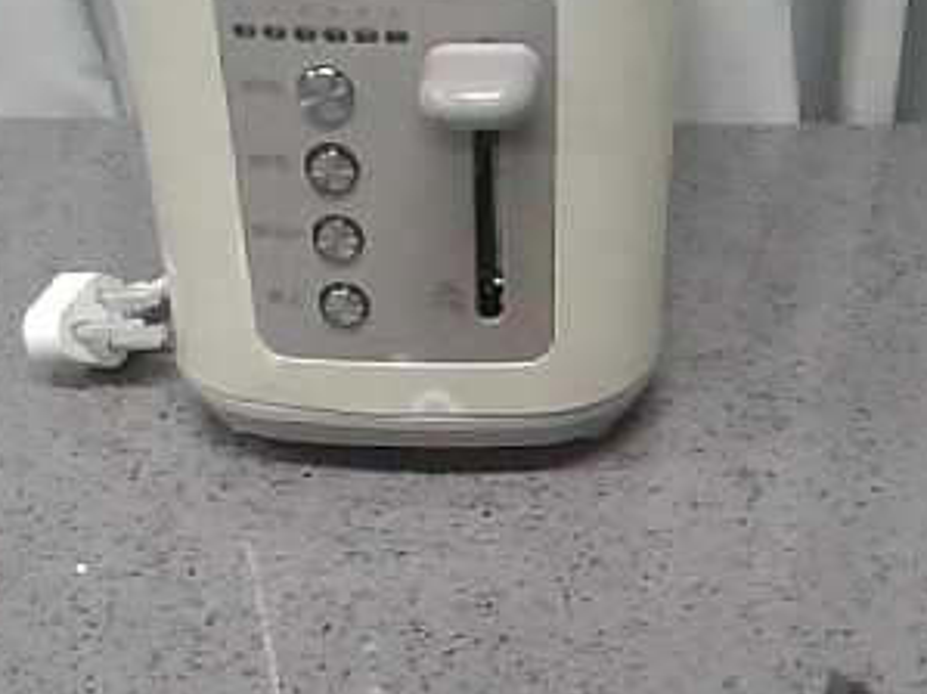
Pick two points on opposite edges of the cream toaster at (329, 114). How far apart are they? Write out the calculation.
Physical span ≈ 14.1 cm
Opposite edges: (137, 114), (671, 114)
Apparent span = 671 - 137 = 534 px
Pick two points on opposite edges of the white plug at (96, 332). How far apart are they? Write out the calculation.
Physical span ≈ 3.0 cm
Opposite edges: (96, 274), (96, 367)
Apparent span = 367 - 274 = 93 px
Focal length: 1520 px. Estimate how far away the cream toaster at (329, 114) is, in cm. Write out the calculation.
Distance from the camera = focal length · physical span / apparent span = 1520 · 14.1 / 534 = 40.1 cm
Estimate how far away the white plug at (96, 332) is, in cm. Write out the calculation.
Distance from the camera = focal length · physical span / apparent span = 1520 · 3.0 / 93 = 49.0 cm
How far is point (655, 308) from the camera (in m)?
0.453
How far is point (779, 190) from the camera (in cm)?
62.1
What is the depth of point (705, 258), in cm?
57.4
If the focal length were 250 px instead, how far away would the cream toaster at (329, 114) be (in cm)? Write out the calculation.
Distance from the camera = focal length · physical span / apparent span = 250 · 14.1 / 534 = 6.6 cm
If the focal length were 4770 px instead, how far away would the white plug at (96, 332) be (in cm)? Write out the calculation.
Distance from the camera = focal length · physical span / apparent span = 4770 · 3.0 / 93 = 153.9 cm
